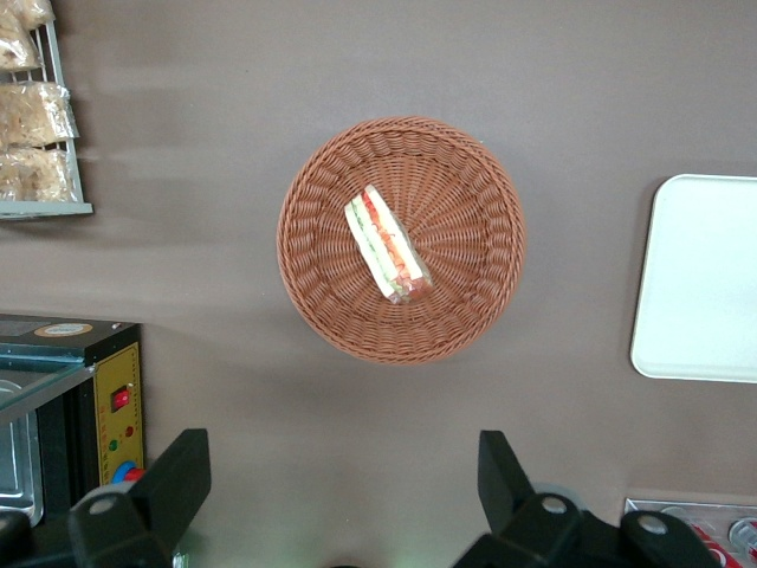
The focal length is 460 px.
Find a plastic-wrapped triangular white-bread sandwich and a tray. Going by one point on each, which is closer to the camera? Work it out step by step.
Plastic-wrapped triangular white-bread sandwich: pixel (398, 269), depth ≈ 48.2 cm
Tray: pixel (694, 331), depth ≈ 60.4 cm
Compare the depths: 48.2 < 60.4
Closer: plastic-wrapped triangular white-bread sandwich
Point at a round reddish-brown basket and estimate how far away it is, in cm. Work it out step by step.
Pixel: (447, 189)
Opposite edges: (277, 240), (524, 240)
Apparent size = 524 − 277 = 247 px
Physical size ≈ 29.1 cm
Depth = focal length × physical size / apparent size = 460 × 29.1 / 247 = 54.2 cm
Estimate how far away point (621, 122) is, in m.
0.56
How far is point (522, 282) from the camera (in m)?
0.60
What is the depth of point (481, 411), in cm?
63.6
